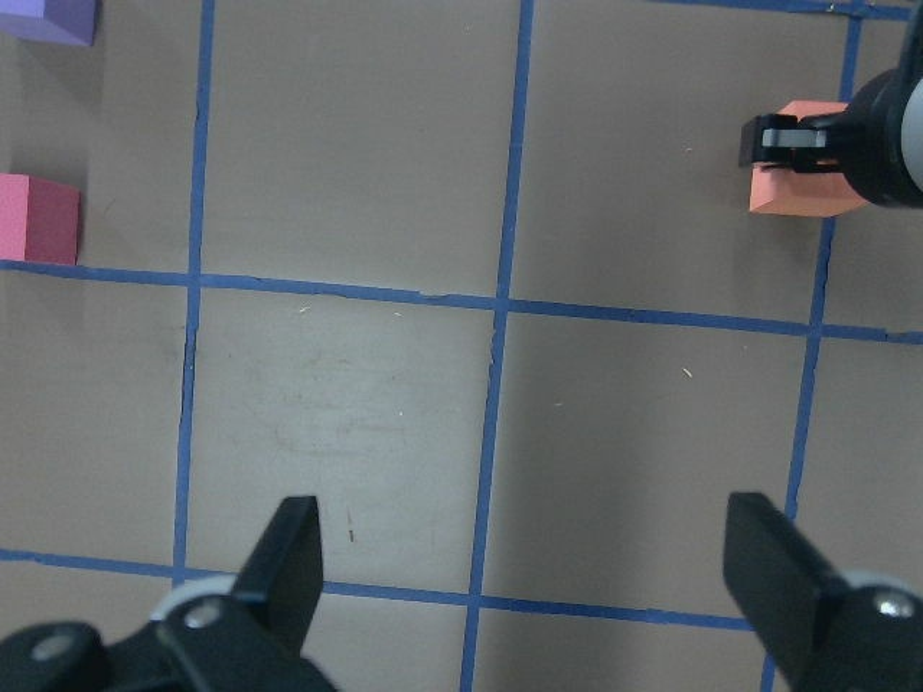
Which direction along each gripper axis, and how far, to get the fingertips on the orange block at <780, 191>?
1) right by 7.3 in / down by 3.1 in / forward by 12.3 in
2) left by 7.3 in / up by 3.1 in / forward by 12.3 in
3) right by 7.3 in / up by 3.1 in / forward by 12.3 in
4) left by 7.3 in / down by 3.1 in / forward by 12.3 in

3) right by 7.3 in / up by 3.1 in / forward by 12.3 in

